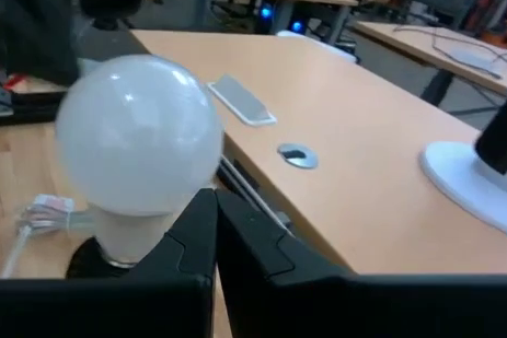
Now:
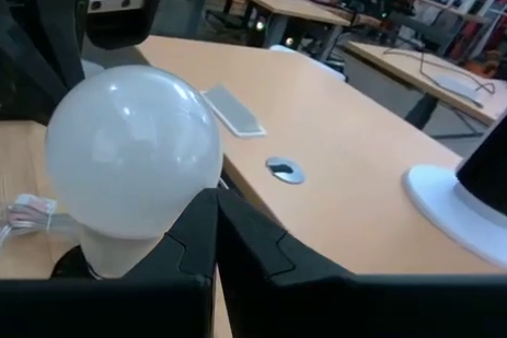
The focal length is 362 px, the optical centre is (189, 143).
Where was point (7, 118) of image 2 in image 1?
[19, 123]
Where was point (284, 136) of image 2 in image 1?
[295, 121]
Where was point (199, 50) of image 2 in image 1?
[205, 42]
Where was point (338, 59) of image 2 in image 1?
[348, 40]
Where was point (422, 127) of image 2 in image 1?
[438, 104]
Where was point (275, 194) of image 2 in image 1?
[288, 179]
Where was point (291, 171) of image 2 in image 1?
[304, 156]
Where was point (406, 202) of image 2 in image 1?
[424, 181]
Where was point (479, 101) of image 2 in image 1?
[496, 72]
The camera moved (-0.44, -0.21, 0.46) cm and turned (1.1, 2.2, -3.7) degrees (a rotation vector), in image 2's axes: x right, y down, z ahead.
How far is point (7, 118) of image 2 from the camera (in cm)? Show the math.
In image 1: (19, 123)
Lens distortion: small
Corrected for the turn = (19, 123) rotated by (-1.1, -2.2, 3.7) degrees = (3, 118)
Parallax in x = 3 - 7 = -4 px, too small to triangulate
Depth: about 55.2 cm
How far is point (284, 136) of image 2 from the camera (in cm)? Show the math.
In image 1: (295, 121)
Lens distortion: small
Corrected for the turn = (295, 121) rotated by (-1.1, -2.2, 3.7) degrees = (281, 135)
Parallax in x = 281 - 284 = -3 px, too small to triangulate
Depth: about 74.9 cm
